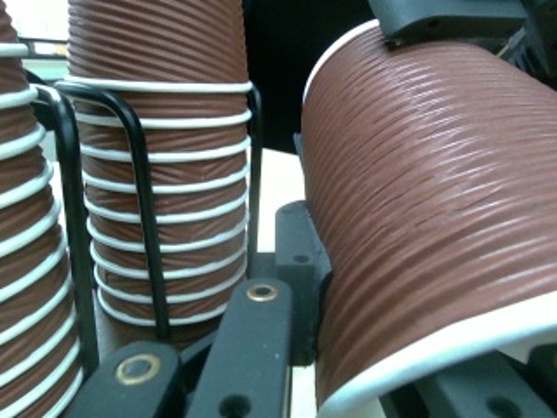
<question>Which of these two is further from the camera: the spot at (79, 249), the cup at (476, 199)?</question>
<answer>The spot at (79, 249).</answer>
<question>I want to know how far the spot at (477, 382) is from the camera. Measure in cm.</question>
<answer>Around 5.2 cm.</answer>
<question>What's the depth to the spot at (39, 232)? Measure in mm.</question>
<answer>Around 125 mm.</answer>
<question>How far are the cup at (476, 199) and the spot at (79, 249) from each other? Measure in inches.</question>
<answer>Around 5.2 in.</answer>
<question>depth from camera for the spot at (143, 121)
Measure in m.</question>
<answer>Around 0.152 m.</answer>
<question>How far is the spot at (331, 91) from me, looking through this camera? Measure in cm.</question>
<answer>Around 12.2 cm.</answer>
